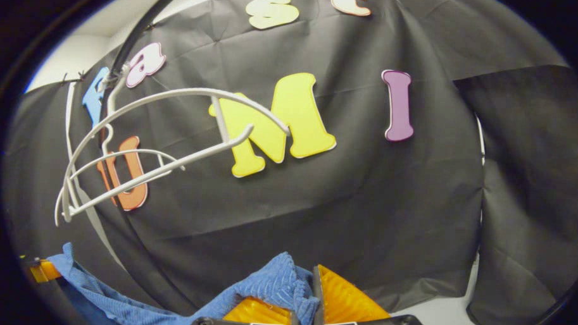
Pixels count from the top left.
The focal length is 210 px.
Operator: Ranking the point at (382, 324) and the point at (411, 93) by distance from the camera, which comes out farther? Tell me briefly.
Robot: That would be the point at (411, 93).
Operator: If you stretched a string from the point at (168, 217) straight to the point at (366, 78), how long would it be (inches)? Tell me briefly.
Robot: I'd say 34.7 inches.
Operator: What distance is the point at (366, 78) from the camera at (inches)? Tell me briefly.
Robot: That's 23.0 inches.
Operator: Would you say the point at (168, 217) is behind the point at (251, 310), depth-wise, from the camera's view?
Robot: yes
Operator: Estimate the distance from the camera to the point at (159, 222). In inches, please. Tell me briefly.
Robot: I'd say 24.6 inches.
